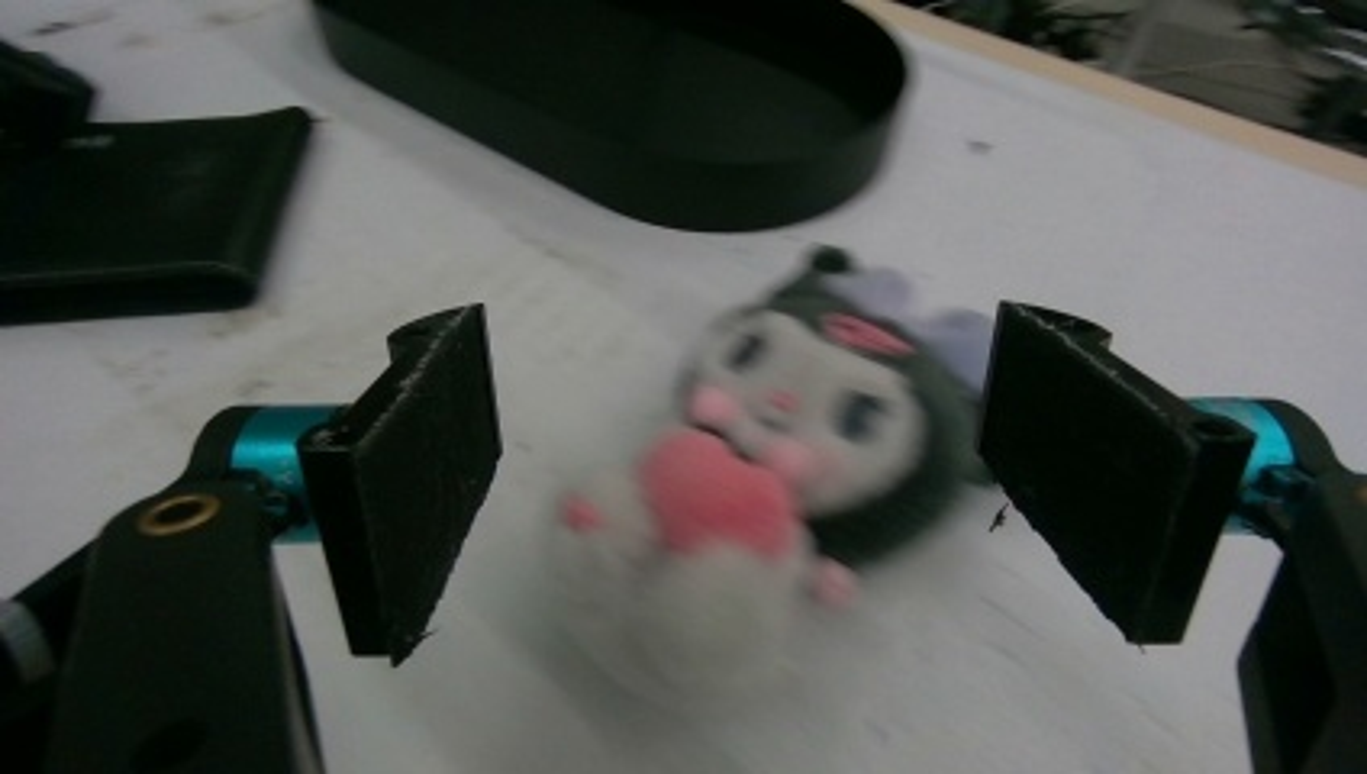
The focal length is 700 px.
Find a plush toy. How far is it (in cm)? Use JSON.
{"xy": [810, 459], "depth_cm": 13.9}
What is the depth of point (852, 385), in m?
0.14
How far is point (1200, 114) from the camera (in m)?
0.33
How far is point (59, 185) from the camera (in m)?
0.24
